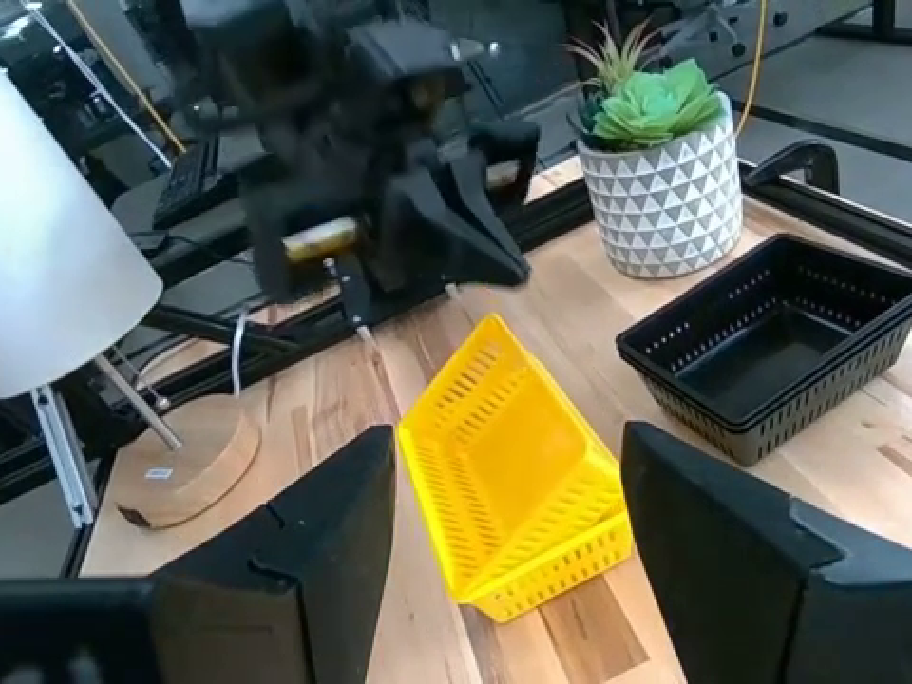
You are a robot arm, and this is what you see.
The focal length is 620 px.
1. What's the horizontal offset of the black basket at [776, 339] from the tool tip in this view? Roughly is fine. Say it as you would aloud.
Right by twenty-three centimetres
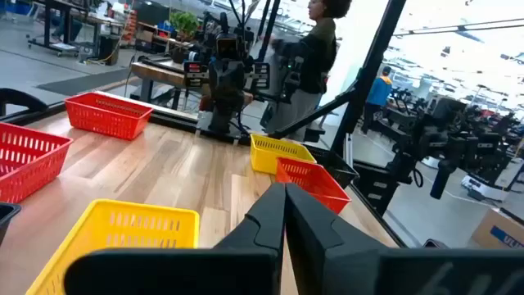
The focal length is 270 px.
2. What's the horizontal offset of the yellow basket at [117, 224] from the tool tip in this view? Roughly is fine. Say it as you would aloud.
Left by eighteen centimetres
